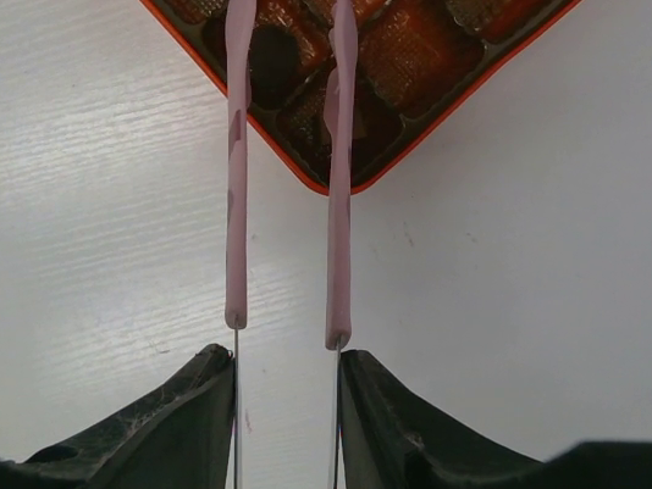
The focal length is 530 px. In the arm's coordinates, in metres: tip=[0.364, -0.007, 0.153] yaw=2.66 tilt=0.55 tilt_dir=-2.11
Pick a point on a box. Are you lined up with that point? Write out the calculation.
Box: pixel (393, 53)
Where the gripper would land: (280, 237)
Error right in the image ≈ 0.049 m
Error up in the image ≈ 0.090 m
Image right, in the arm's axes = (cos(yaw), sin(yaw)) = (cos(2.66), sin(2.66)) = (-0.886, 0.463)
Image up, in the arm's axes = (-sin(yaw), cos(yaw)) = (-0.463, -0.886)
Move = error right × image right + error up × image up = 0.049 × (-0.886, 0.463) + 0.090 × (-0.463, -0.886) = (-0.085, -0.057) m
Target = tip + move = (0.364, -0.007) + (-0.085, -0.057) = (0.279, -0.064) m
Distance to move = √((-0.085)² + (-0.057)²) = 0.102 m
Lined up (within 0.02 m)? 0.102 ≥ 0.02, so no
